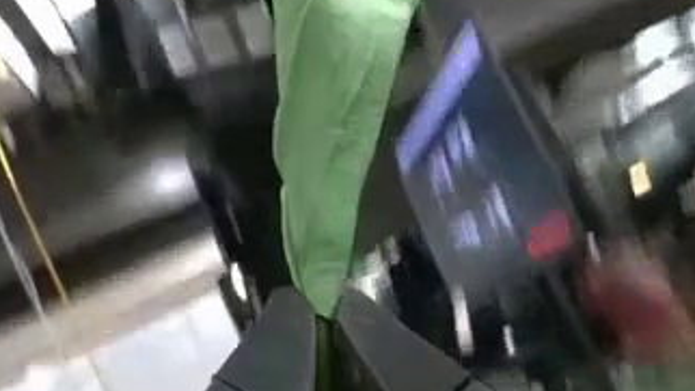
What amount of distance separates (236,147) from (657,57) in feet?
12.805

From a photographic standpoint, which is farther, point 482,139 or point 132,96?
point 482,139

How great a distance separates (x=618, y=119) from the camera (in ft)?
12.250

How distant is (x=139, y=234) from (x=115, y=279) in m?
0.255

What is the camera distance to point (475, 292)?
121.3cm

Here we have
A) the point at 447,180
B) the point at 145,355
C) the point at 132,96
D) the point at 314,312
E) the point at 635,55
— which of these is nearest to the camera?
the point at 314,312

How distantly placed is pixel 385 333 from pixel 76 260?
3529 mm

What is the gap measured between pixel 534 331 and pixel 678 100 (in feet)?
9.786

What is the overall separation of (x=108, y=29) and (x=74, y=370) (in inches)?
124.78

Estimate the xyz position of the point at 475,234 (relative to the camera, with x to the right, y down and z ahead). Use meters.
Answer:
(0.197, 0.061, 1.130)

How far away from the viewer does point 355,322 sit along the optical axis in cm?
9.2

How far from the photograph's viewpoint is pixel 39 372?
3.100m

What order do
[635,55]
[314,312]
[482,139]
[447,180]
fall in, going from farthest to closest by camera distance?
[635,55] > [447,180] > [482,139] > [314,312]

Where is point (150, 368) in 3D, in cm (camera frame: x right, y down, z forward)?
(-91.7, 80.0, 316.3)

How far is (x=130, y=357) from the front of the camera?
317.2 cm

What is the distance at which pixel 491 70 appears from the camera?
914mm

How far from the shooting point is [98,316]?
323.7 centimetres

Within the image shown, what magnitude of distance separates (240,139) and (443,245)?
38.56 inches

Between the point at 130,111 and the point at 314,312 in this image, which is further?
the point at 130,111

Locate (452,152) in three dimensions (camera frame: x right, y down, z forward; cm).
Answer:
(15.7, -6.6, 111.1)

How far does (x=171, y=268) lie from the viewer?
3373 millimetres

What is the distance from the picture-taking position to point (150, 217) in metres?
3.459

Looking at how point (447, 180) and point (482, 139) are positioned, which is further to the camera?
point (447, 180)
